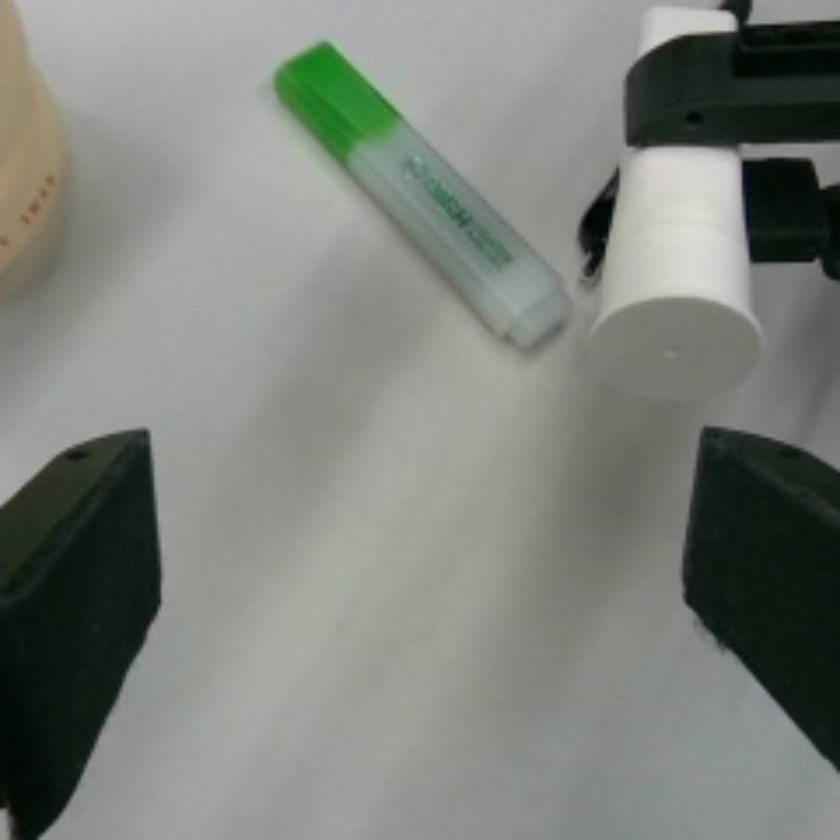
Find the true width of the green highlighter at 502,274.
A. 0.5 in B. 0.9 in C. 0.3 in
B

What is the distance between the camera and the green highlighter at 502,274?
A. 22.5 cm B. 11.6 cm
A

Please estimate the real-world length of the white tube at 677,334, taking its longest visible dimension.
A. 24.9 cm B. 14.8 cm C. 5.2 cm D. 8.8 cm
C

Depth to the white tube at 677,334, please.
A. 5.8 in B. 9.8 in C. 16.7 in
A

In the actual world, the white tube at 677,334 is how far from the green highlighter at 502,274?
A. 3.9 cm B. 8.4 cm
B

